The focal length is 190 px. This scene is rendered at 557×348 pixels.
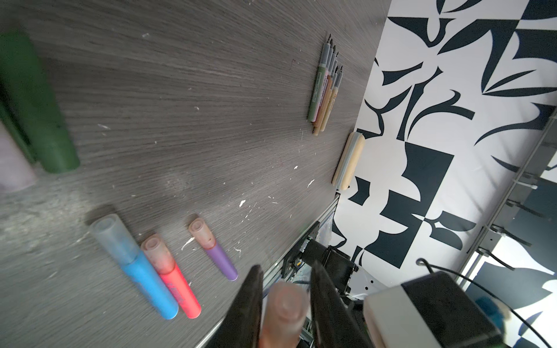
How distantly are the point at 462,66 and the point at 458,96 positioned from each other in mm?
74

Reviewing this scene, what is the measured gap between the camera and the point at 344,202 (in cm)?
80.0

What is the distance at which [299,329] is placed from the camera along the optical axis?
0.222ft

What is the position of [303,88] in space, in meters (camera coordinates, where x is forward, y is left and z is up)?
(0.294, -0.027, 0.110)

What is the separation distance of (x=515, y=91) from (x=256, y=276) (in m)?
0.76

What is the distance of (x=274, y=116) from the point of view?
25.5cm

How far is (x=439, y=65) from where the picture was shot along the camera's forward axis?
1.853 feet

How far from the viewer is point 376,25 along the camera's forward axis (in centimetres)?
50.2

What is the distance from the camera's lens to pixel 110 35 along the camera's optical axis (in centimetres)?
10.6

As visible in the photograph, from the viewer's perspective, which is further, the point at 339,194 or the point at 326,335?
the point at 339,194

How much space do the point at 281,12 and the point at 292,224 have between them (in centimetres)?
36.7

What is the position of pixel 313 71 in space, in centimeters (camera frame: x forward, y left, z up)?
(30.3, -4.3, 13.8)

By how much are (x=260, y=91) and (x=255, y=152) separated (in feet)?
0.23

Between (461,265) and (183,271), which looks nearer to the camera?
(183,271)

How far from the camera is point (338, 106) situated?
45.4 centimetres

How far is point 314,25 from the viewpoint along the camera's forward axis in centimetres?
26.7

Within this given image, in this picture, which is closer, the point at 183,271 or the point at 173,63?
the point at 173,63

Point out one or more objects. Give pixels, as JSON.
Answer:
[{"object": "green cap", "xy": [39, 105]}, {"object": "translucent peach cap", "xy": [284, 313]}]
